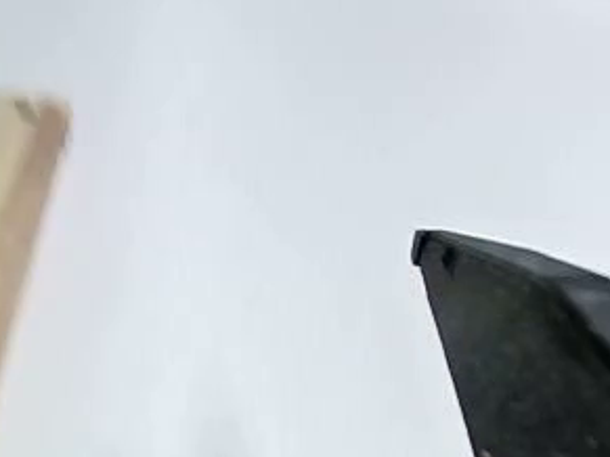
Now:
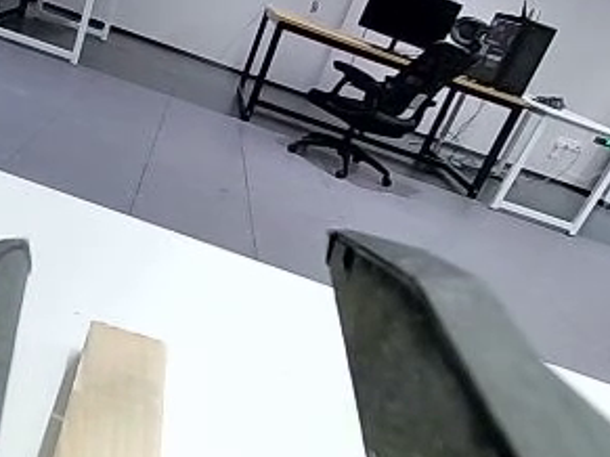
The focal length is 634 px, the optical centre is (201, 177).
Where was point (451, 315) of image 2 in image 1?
on the gripper
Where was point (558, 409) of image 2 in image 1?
on the gripper
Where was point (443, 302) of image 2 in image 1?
on the gripper
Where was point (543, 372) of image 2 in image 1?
on the gripper
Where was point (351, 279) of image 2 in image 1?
on the gripper
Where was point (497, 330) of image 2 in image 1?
on the gripper
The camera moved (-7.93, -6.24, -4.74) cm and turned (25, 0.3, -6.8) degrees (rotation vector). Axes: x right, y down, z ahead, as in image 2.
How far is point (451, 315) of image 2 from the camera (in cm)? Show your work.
In image 1: it moves with the camera, so can't triangulate
Depth ~ 6.9 cm
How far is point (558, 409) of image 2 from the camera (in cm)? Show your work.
In image 1: it moves with the camera, so can't triangulate
Depth ~ 6.2 cm
